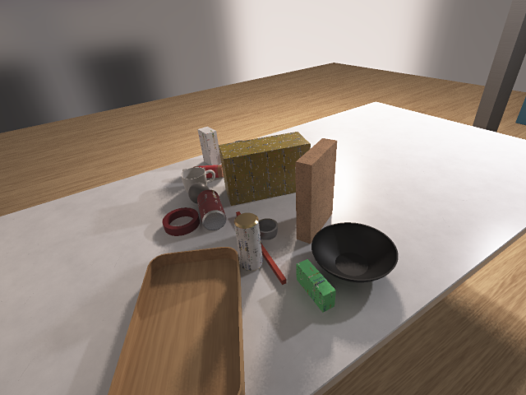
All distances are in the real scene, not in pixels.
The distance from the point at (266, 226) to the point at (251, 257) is 6.4 in.
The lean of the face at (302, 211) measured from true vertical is 0 deg.
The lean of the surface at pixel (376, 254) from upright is 55 deg.
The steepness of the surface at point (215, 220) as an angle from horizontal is 90 deg.
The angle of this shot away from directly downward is 57 deg.
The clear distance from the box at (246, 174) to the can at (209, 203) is 1.2 in.
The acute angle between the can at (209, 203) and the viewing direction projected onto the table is 15 deg.
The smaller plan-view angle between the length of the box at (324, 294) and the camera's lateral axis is 63 deg.
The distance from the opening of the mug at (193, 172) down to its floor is 2.3 in.
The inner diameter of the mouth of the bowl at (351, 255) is 7.0 in.
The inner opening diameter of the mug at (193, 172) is 3.0 in.
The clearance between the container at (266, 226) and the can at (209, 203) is 3.3 in.
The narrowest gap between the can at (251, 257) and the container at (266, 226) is 2.3 in.
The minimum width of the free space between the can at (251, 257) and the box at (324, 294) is 3.5 in.
